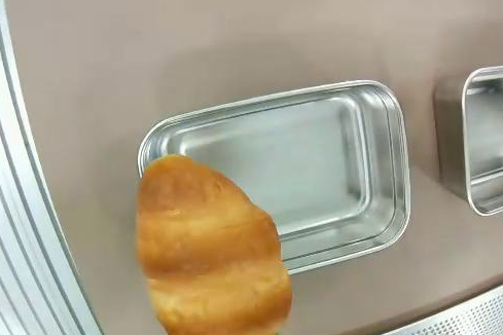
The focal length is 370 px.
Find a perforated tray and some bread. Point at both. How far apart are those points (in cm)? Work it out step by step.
Perforated tray: pixel (484, 325), depth ≈ 39.0 cm
Bread: pixel (208, 246), depth ≈ 9.9 cm
Gap across the image ≈ 36.5 cm
Depth gap = 39.0 - 9.9 = 29.1 cm
Distance = sqrt(gap across the image^2 + depth gap^2) = sqrt(36.5^2 + 29.1^2) = 46.7 cm
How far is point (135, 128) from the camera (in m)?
0.28
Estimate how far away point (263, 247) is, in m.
0.10
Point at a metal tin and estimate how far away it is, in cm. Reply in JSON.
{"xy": [318, 155], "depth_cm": 29.3}
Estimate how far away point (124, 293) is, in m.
0.32
